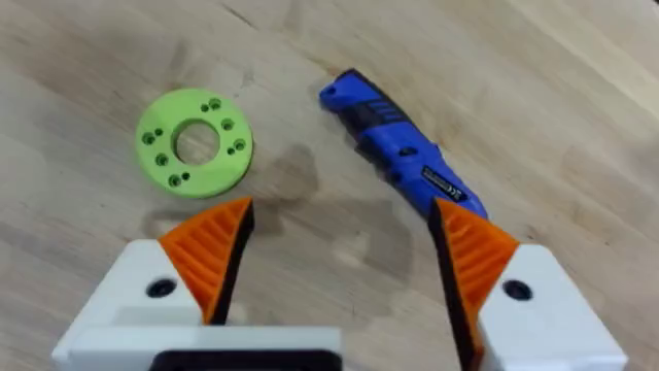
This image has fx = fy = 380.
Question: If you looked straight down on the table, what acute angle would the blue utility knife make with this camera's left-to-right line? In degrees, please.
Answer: 46°.

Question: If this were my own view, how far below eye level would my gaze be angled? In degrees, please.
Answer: 76°.

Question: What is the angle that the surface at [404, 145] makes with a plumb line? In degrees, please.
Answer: 81°.

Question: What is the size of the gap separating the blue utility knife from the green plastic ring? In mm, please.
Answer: 65 mm.

